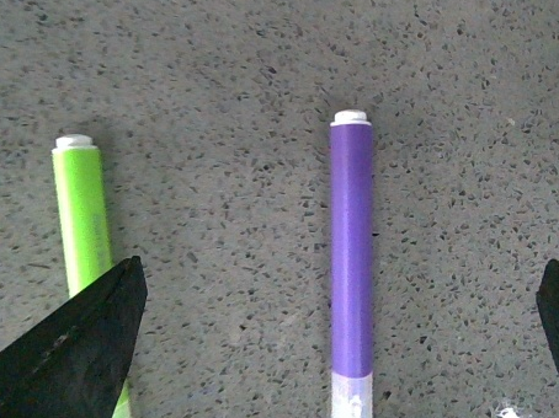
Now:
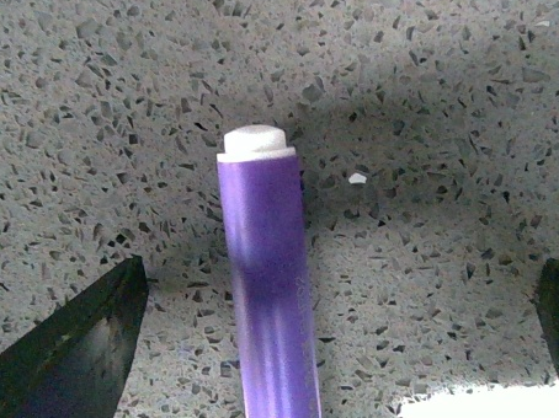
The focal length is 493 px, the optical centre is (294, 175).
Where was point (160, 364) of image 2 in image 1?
[279, 243]
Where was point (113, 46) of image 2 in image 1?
[273, 64]
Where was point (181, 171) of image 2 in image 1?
[303, 134]
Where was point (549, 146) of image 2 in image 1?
[494, 139]
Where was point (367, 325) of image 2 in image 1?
[397, 227]
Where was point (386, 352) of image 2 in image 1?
[406, 243]
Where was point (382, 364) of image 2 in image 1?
[403, 250]
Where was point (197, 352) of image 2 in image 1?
[301, 237]
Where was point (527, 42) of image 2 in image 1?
[485, 85]
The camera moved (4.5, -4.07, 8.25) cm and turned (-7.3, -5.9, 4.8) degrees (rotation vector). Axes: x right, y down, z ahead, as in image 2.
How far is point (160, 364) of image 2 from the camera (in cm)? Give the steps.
Same point in image 1: (279, 243)
Lens distortion: small
Corrected for the turn = (279, 243) rotated by (7.3, 5.9, -4.8) degrees = (333, 179)
Shift in y = 179 - 364 = -185 px
Pixels from centre = 179 - 175 = 4 px
Depth = (focal length * move down - pixels from centre * move ahead) / shift = (493 * (-4.07) - 4 * 8.25) / (-185) = (-2006.51 - 33) / (-185) = -2039.51 / (-185) = 11.0 cm
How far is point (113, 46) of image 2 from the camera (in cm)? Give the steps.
Same point in image 1: (273, 64)
Lens distortion: small
Corrected for the turn = (273, 64) rotated by (7.3, 5.9, -4.8) degrees = (312, -4)
Shift in x = 312 - 113 = 199 px
Pixels from centre = 312 - 294 = 18 px
Depth = (focal length * move right - pixels from centre * move ahead) / shift = (493 * 4.5 - 18 * 8.25) / 199 = (2218.5 - 148.5) / 199 = 2070 / 199 = 10.4 cm
